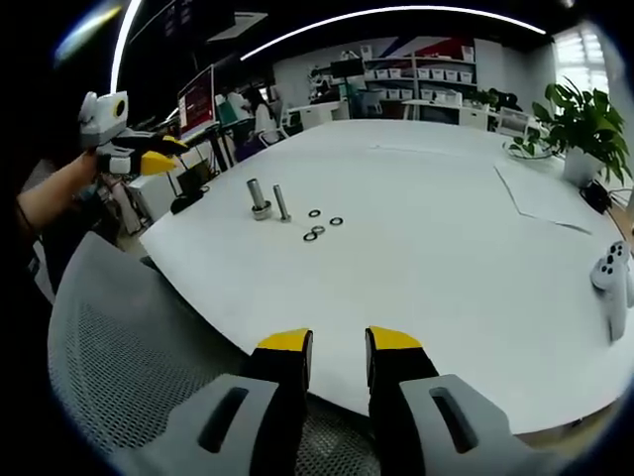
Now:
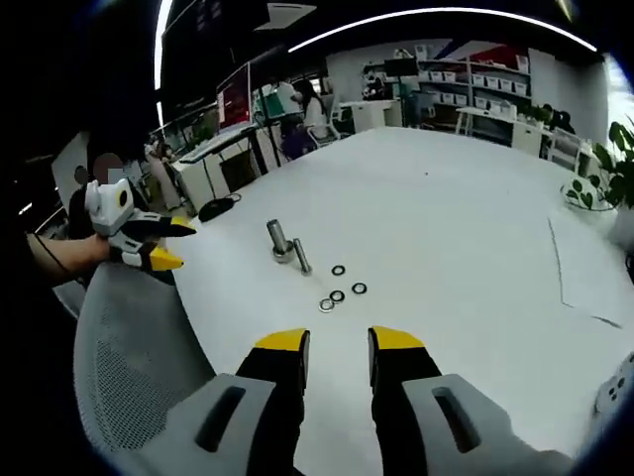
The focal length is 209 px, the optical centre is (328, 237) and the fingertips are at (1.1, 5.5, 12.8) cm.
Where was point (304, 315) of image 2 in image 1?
[289, 256]
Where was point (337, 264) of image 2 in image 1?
[312, 209]
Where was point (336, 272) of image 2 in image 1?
[313, 215]
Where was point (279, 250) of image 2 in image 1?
[258, 207]
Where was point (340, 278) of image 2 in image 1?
[317, 218]
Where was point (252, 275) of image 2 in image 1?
[233, 235]
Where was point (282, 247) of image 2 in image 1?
[261, 204]
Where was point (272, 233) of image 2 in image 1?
[252, 190]
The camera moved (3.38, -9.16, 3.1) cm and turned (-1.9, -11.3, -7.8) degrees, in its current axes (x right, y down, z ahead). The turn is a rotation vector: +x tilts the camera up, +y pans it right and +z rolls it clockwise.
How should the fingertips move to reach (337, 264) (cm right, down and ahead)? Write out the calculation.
Same point in image 1: (312, 209)
Lens distortion: small
With the camera's turn undone = (312, 209) rotated by (1.9, 11.3, 7.8) degrees = (358, 203)
Disparity in y = 203 - 264 = -61 px
Pixels from centre = 203 - 237 = -34 px
Depth = (focal length · move down - pixels from centre · move ahead) / disparity = (209 · (-9.16) - (-34) · 3.1) / (-61) = (-1914.44 - (-105.4)) / (-61) = -1809.04 / (-61) = 29.7 cm
Right of the camera = (x - centre x) · depth / focal length = (337 - 328) · 29.7 / 209 = 1.3 cm
Down from the camera = (y - centre y) · depth / focal length = (264 - 237) · 29.7 / 209 = 3.8 cm
From the fingertips = (right, down, depth) - fingertips = (1.3, 3.8, 29.7) - (1.1, 5.5, 12.8) = (0.2, -1.7, 16.9) cm
If I closed now, would that point be between the fingertips? no
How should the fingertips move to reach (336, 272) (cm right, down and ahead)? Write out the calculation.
Same point in image 1: (313, 215)
Lens distortion: small
With the camera's turn undone = (313, 215) rotated by (1.9, 11.3, 7.8) degrees = (358, 209)
Disparity in y = 209 - 272 = -63 px
Pixels from centre = 209 - 237 = -28 px
Depth = (focal length · move down - pixels from centre · move ahead) / disparity = (209 · (-9.16) - (-28) · 3.1) / (-63) = (-1914.44 - (-86.8)) / (-63) = -1827.64 / (-63) = 29.0 cm
Right of the camera = (x - centre x) · depth / focal length = (336 - 328) · 29.0 / 209 = 1.1 cm
Down from the camera = (y - centre y) · depth / focal length = (272 - 237) · 29.0 / 209 = 4.9 cm
From the fingertips = (right, down, depth) - fingertips = (1.1, 4.9, 29.0) - (1.1, 5.5, 12.8) = (0.0, -0.6, 16.2) cm
If I closed now, would that point be between the fingertips? no
